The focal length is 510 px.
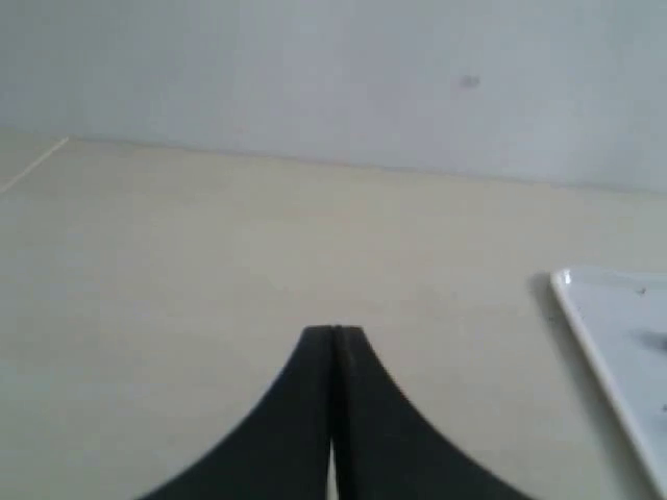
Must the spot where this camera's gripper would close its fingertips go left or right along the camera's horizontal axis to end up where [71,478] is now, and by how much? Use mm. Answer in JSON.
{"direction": "left", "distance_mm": 158}

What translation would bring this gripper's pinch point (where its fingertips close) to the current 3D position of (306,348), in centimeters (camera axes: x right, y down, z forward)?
(-0.7, -0.8, -1.7)

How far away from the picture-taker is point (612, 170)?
703 millimetres

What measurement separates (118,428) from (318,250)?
10.31 inches

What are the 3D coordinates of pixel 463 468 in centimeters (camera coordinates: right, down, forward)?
(1.7, 3.1, 6.6)

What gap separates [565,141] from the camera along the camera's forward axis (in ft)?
2.243

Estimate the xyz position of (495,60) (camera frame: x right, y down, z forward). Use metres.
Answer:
(0.201, -0.203, 0.631)

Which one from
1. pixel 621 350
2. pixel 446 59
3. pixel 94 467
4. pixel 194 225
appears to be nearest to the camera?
pixel 94 467

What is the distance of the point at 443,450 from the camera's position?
0.230ft

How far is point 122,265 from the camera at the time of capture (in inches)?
19.48

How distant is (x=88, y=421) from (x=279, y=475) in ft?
1.114

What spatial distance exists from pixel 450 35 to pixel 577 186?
283mm

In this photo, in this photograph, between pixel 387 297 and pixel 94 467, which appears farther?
pixel 387 297

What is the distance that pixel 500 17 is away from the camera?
1.976 feet

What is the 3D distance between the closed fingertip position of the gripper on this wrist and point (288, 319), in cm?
33.5

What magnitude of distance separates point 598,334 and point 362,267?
0.730 feet

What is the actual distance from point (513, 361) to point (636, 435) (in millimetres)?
95

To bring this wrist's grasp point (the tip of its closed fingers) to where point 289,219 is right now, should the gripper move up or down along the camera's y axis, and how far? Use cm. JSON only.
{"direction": "up", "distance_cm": 4.1}

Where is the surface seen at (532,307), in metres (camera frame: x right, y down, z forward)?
(0.190, 0.076, 0.488)

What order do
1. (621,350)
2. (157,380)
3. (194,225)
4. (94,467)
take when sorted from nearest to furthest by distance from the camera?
(94,467) → (157,380) → (621,350) → (194,225)

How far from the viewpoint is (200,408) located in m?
0.362

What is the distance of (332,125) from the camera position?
68.8cm

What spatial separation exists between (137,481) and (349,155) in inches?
19.42

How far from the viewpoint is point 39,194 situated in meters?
0.599

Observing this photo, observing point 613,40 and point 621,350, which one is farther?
point 613,40

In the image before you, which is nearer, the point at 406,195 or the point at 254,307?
the point at 254,307

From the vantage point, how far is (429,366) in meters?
0.413
